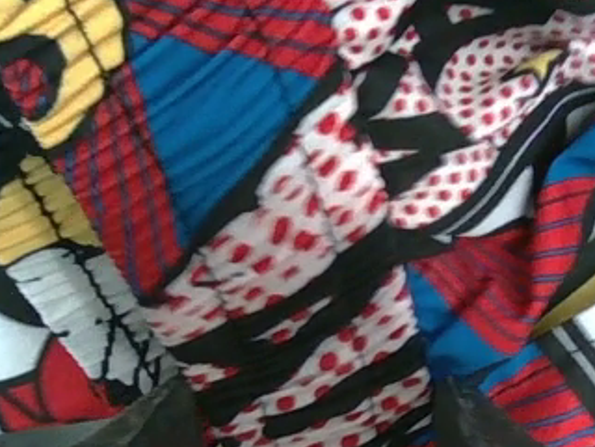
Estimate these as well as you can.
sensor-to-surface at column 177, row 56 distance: 0.106 m.
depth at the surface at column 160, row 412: 0.121 m.
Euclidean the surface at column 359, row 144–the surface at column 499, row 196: 0.035 m.
